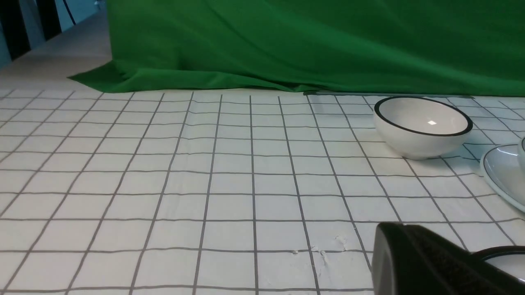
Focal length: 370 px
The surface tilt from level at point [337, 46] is 79°.
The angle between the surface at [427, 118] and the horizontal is 48°.
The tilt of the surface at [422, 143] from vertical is 22°.
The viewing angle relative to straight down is 59°.
